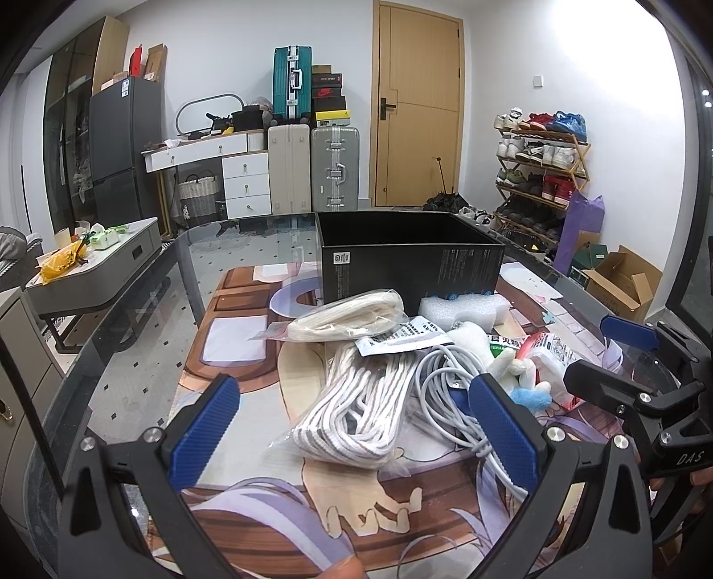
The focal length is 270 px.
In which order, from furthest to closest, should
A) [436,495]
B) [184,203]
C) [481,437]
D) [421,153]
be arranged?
[421,153] → [184,203] → [481,437] → [436,495]

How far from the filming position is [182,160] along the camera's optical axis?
4.996 feet

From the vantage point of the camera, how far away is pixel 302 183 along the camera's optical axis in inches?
72.52

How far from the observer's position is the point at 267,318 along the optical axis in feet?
0.82

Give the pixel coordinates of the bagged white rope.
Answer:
(356, 414)

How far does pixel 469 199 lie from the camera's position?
244.5cm

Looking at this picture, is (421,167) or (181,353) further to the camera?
(421,167)

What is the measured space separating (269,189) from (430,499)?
80.00 inches

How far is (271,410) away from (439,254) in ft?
0.59

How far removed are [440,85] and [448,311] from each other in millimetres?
2744

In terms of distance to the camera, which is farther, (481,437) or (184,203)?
(184,203)

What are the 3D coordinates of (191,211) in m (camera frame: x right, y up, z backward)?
(-1.296, 0.673, -1.822)

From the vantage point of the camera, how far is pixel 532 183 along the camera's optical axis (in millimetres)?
1392

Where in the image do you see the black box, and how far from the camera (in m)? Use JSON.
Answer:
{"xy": [410, 263], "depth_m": 0.227}

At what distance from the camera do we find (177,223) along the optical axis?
6.326 feet

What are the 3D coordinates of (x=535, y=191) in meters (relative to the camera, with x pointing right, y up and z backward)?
(1.131, 0.656, -1.351)

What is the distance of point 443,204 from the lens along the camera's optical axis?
2.25m

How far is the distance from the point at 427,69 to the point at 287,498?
2.90 meters

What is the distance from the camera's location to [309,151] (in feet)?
5.64
